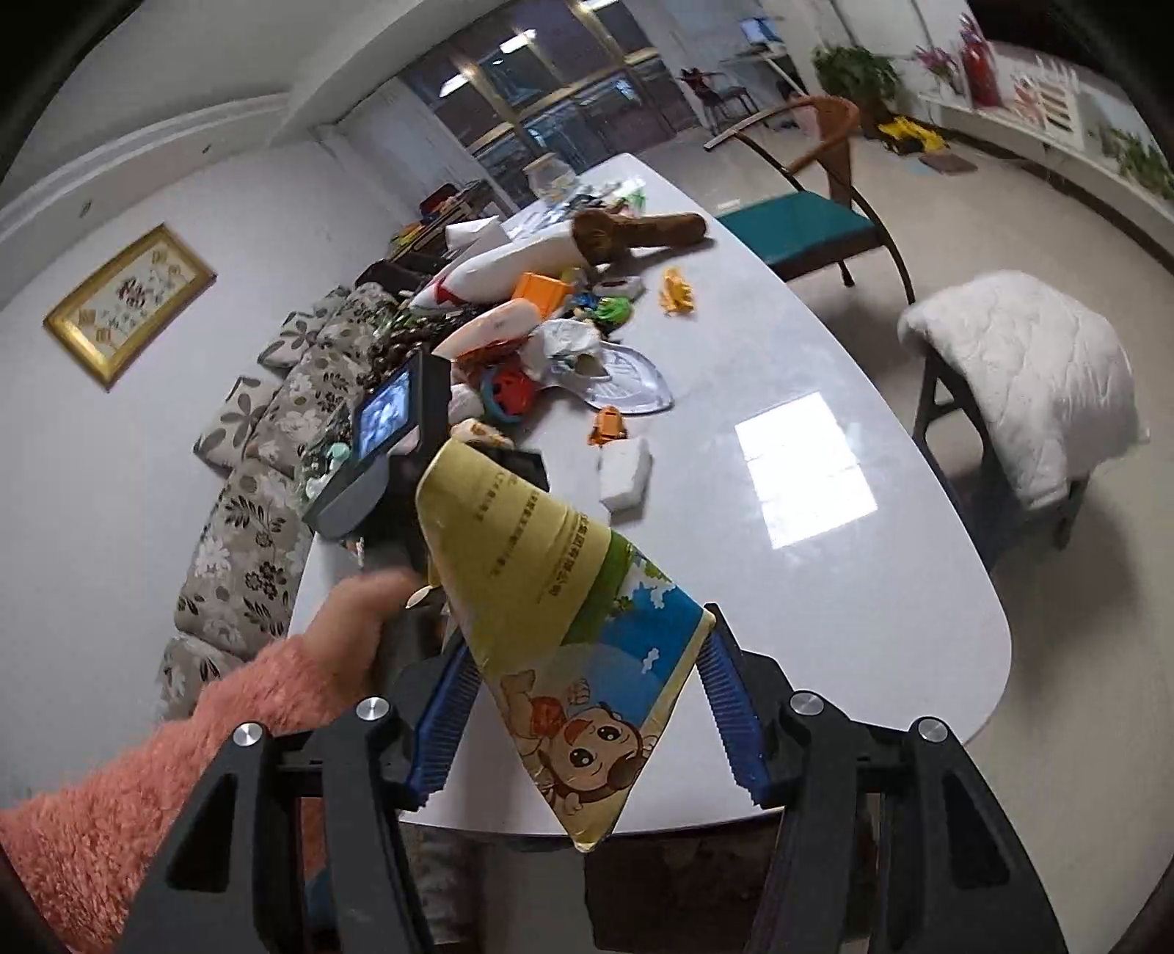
Q: Does a 5.2 cm opening suffice to grasp the white block at (625, 461) across its width? (yes/no)
A: Yes
Q: I'd like to know the distance between the white block at (625, 461) and the cartoon child at (588, 756).
A: The distance of the white block at (625, 461) from the cartoon child at (588, 756) is about 26.8 cm.
